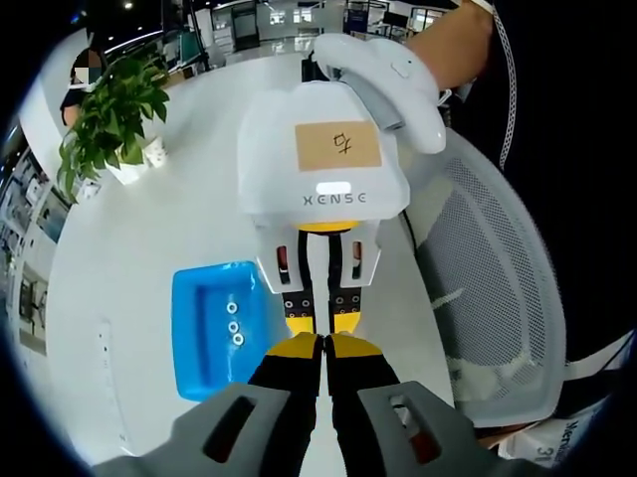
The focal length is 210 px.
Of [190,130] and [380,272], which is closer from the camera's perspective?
[380,272]

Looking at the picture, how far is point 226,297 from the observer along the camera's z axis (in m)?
0.264

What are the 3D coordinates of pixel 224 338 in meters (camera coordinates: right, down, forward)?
(-0.131, 0.132, 0.236)

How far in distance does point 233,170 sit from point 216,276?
0.798 feet

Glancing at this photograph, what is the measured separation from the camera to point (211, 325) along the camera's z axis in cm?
24.3

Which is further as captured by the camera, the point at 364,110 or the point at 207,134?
the point at 207,134

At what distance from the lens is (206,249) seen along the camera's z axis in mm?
301

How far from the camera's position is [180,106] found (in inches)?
24.64

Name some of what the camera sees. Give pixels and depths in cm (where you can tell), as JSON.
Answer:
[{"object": "mesh office chair", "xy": [497, 288]}, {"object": "container", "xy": [199, 343], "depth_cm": 22.5}]

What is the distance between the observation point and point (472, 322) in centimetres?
22.7

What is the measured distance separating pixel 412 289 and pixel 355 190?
0.850 ft

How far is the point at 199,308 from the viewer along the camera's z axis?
0.251 meters

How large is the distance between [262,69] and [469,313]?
1.287 meters

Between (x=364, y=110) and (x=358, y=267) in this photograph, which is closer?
(x=364, y=110)

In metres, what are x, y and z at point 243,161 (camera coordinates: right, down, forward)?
(-0.028, -0.027, 0.066)

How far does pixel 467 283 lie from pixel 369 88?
0.294m

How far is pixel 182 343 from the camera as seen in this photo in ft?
0.644

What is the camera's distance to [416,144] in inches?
2.66
